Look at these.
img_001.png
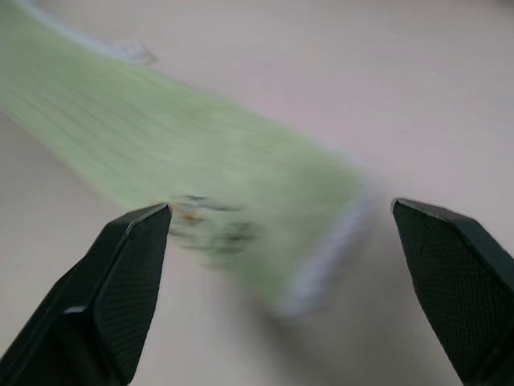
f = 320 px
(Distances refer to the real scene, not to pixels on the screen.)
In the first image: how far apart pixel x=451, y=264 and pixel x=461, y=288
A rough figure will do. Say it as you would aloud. six millimetres
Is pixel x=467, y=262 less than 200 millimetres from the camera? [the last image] yes
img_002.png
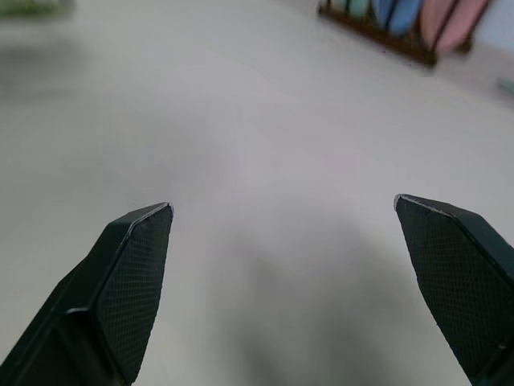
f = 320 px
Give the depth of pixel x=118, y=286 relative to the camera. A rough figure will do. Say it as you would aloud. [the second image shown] sixty-five millimetres
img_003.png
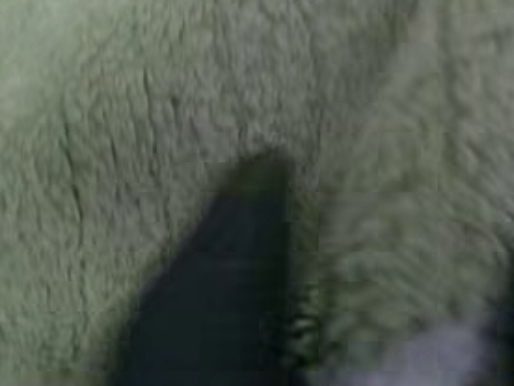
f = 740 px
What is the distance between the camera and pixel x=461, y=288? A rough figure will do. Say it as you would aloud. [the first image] sixty-eight millimetres
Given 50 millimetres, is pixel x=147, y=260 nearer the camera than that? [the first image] no
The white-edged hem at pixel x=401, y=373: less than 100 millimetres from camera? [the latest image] yes
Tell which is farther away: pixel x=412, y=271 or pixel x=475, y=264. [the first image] pixel x=412, y=271
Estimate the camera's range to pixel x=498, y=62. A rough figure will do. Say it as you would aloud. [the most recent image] seventy-seven millimetres
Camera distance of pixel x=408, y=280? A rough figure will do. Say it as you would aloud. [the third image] seventy-two millimetres
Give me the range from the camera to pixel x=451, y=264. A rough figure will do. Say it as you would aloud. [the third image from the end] seventy-two millimetres
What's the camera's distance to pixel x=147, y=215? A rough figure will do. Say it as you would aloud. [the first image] eighty-two millimetres
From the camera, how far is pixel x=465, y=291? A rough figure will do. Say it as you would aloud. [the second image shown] sixty-nine millimetres
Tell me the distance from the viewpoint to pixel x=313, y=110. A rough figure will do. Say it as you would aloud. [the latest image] ninety-two millimetres
